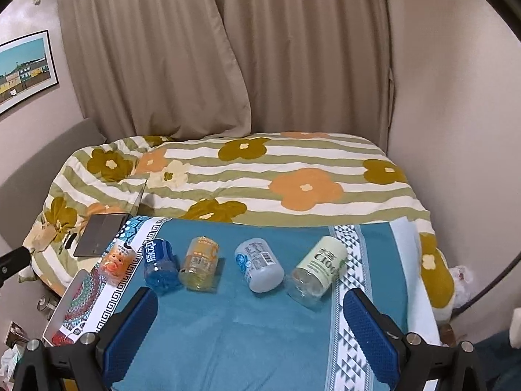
1. Quick check: is the yellow cup seen at [200, 265] too wide for fingers that open to 3 cm? Answer in JSON.
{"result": true}
2. The pale green cup seen at [317, 272]: which way does the yellow cup seen at [200, 265] have to move to get there, right or left? Answer in JSON.
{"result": "right"}
3. When the orange cup seen at [117, 262] is moved to the pale green cup seen at [317, 272], does it go right or left in the photo? Answer in JSON.
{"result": "right"}
4. Taking the dark blue cup seen at [160, 266] as the fixed target, in which direction, right or left, must the pale green cup seen at [317, 272] travel within the frame? Answer in JSON.
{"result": "left"}
